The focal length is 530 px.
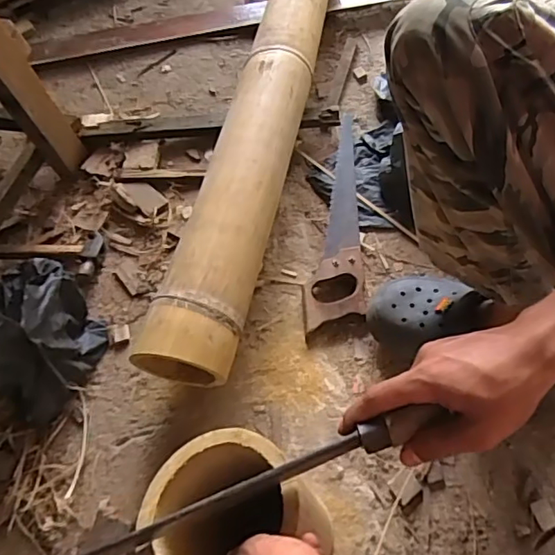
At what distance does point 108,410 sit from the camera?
2.571 ft

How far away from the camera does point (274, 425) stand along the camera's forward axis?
0.730 meters

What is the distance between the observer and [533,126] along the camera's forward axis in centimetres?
39.2

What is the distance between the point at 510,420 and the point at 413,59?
0.286m

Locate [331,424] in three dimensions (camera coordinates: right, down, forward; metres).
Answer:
(0.076, 0.180, 0.724)

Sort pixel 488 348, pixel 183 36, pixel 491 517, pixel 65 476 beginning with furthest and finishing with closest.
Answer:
pixel 183 36, pixel 65 476, pixel 491 517, pixel 488 348

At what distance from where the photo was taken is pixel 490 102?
0.399 meters

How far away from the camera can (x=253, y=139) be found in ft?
2.544

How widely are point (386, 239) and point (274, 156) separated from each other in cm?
23.2

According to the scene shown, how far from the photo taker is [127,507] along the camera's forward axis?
71.5cm

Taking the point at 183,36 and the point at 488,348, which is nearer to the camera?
the point at 488,348

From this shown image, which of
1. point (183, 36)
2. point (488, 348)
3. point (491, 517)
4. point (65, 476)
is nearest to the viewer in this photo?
point (488, 348)

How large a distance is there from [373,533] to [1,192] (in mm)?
714

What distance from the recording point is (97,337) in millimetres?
811

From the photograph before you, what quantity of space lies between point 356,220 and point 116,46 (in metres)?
0.654

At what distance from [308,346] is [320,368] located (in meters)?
0.036

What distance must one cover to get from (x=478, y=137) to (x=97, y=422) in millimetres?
614

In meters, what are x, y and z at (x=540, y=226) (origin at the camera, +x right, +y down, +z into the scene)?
(0.215, -0.043, 0.410)

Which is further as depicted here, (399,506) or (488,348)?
(399,506)

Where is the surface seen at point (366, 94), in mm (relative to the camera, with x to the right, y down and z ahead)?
(185, -376, 1019)

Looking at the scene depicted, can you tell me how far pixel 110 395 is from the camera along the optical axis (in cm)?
79.2

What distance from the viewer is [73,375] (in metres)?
0.793
